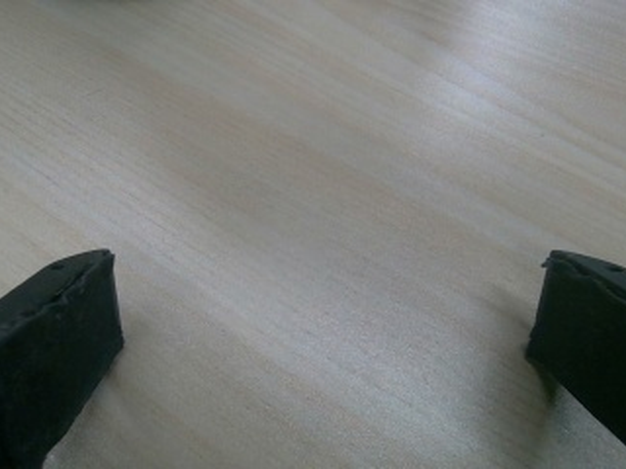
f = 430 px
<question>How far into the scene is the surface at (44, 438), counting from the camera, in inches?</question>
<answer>2.4 inches</answer>
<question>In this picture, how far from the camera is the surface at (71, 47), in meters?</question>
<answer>0.136 meters</answer>
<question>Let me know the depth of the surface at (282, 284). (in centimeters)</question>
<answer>10.4 centimeters</answer>
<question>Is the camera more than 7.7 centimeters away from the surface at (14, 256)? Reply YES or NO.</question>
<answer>YES</answer>
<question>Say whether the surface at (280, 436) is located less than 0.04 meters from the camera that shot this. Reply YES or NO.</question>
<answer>NO</answer>
